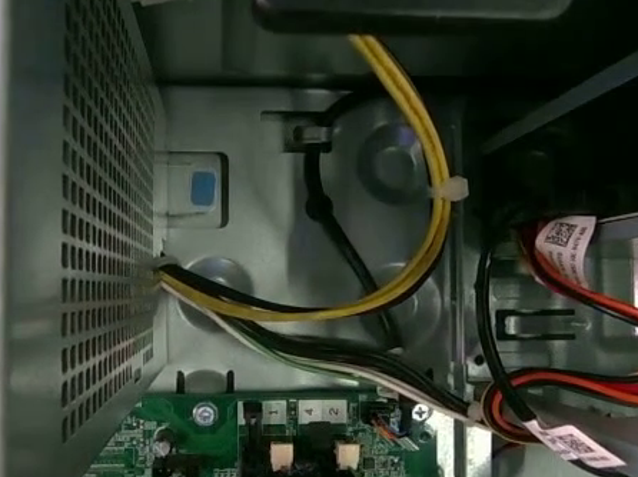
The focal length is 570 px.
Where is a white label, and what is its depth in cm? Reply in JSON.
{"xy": [562, 242], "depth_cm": 13.7}
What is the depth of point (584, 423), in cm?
13.1
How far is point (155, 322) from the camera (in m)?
0.17
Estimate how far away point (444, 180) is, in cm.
12.7
